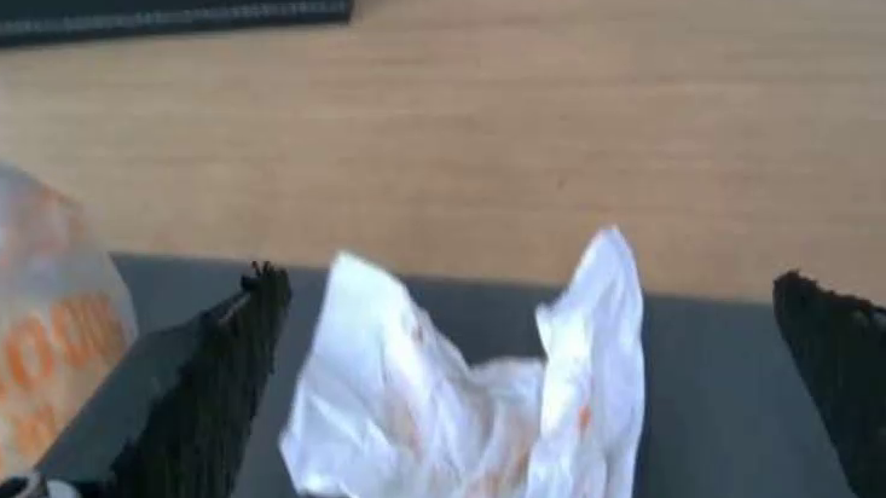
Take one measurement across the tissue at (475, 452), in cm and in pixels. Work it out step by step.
Real size ~ 9.8 cm
Opposite edges: (282, 454), (637, 451)
Size in pixels = sqrt((637 - 282)**2 + (454 - 451)**2) = 355 px
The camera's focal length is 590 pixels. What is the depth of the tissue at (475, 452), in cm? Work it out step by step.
Depth = focal length * real size / size in pixels = 590 * 9.8 / 355 = 16.3 cm
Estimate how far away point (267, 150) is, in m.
0.257
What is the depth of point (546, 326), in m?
0.182
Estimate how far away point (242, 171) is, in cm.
25.0
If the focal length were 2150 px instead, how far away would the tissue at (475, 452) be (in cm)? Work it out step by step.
Depth = focal length * real size / size in pixels = 2150 * 9.8 / 355 = 59.4 cm
